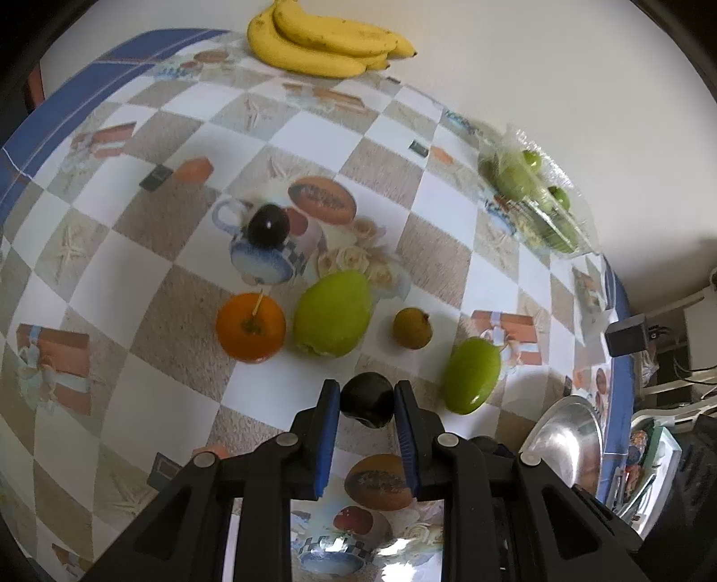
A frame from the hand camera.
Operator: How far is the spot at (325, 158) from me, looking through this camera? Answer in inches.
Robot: Approximately 7.7 inches.
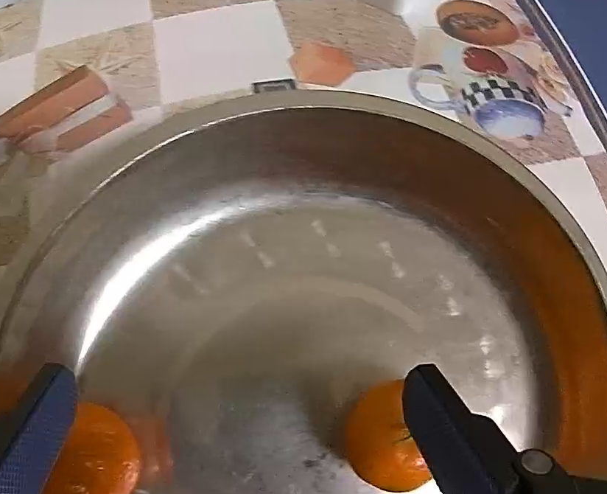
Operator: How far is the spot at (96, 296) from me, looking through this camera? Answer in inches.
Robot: Approximately 5.9 inches.
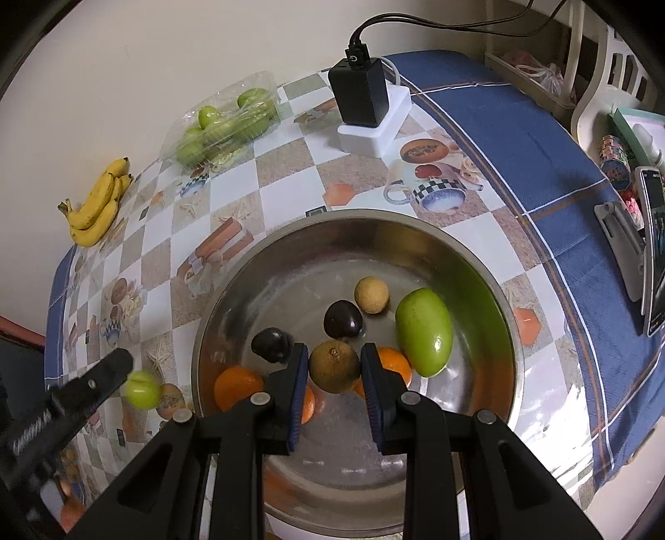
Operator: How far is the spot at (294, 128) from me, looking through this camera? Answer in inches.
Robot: Approximately 11.1 inches.
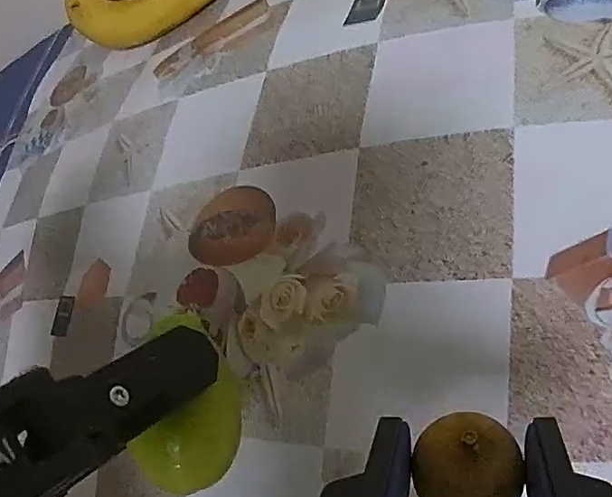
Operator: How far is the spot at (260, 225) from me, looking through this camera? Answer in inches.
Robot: Approximately 9.7 inches.
